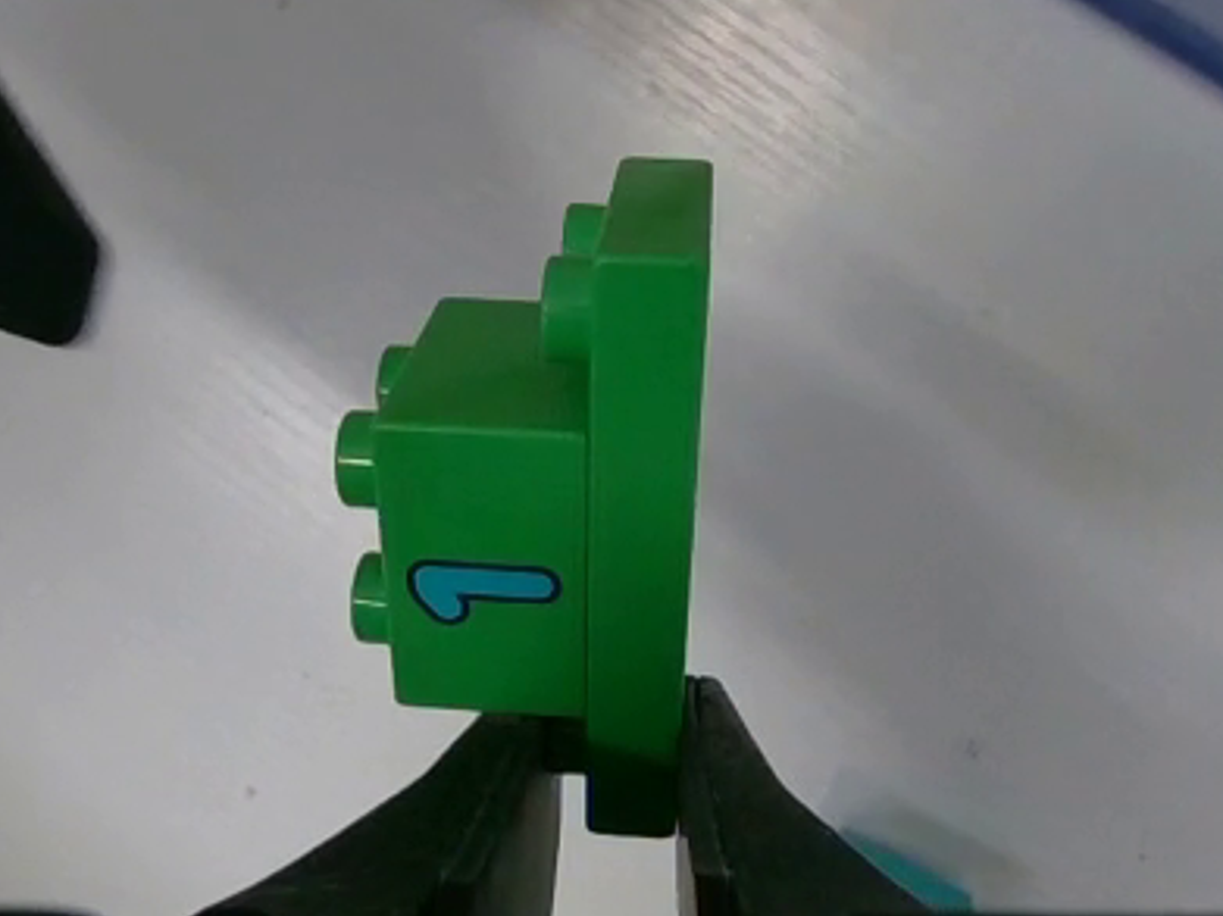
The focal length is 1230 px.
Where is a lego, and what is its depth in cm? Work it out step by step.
Pixel: (523, 458)
Edge pixels: (337, 477), (693, 499)
Apparent size = sqrt((693 - 337)**2 + (499 - 477)**2) = 357 px
Physical size ~ 3.4 cm
Distance from the camera = focal length * physical size / apparent size = 1230 * 3.4 / 357 = 11.7 cm
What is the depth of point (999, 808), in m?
0.250
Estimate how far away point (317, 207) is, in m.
0.240
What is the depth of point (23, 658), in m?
0.282
